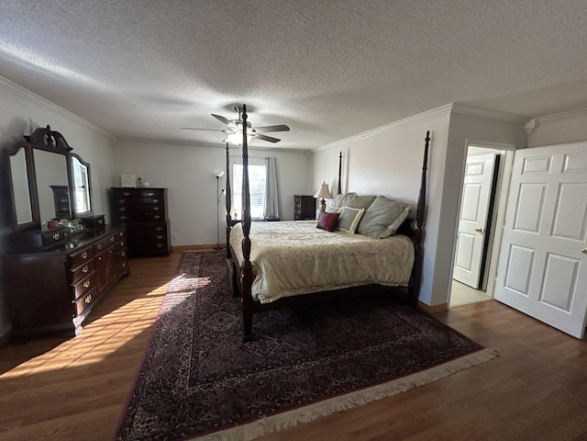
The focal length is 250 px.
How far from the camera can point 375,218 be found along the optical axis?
3232mm

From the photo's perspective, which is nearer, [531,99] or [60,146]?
[531,99]

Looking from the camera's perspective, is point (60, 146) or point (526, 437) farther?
point (60, 146)

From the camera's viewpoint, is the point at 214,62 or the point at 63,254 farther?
the point at 63,254

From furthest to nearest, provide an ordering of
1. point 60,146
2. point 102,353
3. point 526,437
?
1. point 60,146
2. point 102,353
3. point 526,437

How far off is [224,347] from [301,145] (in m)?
4.28

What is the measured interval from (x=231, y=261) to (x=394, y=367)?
2.25 m

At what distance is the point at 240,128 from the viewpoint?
10.1 ft

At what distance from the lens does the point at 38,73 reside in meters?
2.05

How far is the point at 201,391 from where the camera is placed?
173 cm

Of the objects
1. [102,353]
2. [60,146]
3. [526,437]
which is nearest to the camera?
[526,437]

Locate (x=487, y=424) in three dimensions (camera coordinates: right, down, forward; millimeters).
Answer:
(1215, 1278, 1554)

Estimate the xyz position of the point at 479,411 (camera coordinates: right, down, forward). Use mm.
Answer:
(1234, 1265, 1648)

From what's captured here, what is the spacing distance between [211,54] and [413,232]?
2760 mm

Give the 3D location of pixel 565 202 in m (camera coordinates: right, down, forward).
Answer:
(2.86, -0.19, 2.61)

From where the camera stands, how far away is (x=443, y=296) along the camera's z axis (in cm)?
301

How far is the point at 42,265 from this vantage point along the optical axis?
222 centimetres

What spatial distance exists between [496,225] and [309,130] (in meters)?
2.99

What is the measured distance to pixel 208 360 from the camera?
6.71 feet

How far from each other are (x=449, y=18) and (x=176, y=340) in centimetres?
305

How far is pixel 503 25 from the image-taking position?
1334 mm

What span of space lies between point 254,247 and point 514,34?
246 cm

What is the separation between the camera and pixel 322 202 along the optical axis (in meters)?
5.18
